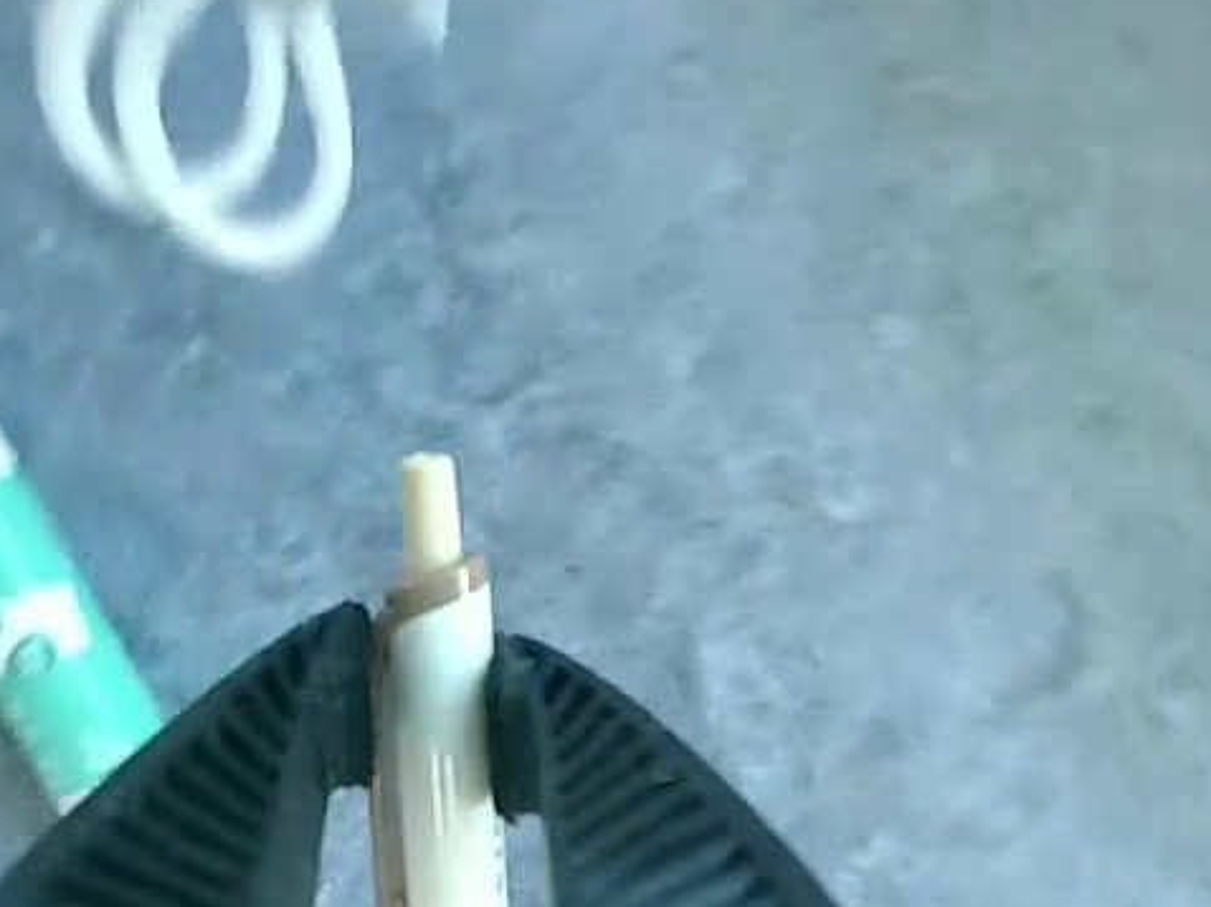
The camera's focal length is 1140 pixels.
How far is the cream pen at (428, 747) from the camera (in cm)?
12.3
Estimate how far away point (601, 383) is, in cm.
21.1
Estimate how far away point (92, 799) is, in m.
0.095
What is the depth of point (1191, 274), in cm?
23.8
